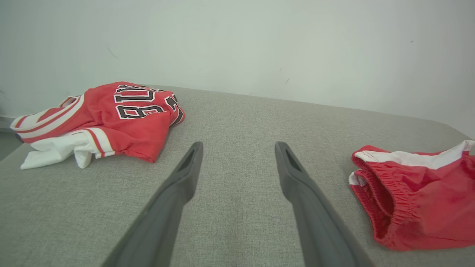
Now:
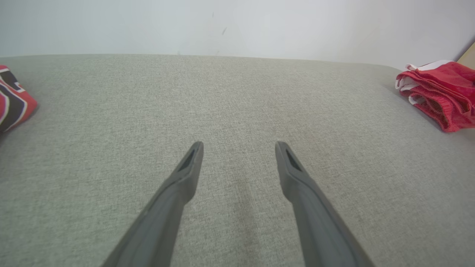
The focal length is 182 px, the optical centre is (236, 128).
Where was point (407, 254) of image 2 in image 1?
[417, 247]
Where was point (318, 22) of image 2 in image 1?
[368, 78]
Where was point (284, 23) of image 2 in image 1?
[337, 77]
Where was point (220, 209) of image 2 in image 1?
hidden
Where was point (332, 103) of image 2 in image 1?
[372, 143]
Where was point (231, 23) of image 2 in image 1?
[292, 75]
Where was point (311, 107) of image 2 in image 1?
[353, 143]
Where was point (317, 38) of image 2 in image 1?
[366, 91]
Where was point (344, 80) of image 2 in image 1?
[387, 128]
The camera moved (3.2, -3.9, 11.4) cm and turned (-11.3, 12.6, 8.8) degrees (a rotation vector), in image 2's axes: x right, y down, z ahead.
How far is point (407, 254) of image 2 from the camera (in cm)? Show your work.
Same point in image 1: (417, 247)
Lens distortion: too large to triangulate
Depth by eye ~ 13.5 cm
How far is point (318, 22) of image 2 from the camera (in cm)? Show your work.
Same point in image 1: (368, 78)
Lens distortion: small
Without the rotation = (368, 78) rotated by (11.3, -12.6, -8.8) degrees = (311, 29)
Shift in x = 311 - 318 = -7 px, too small to triangulate
Depth by eye ~ 53.8 cm
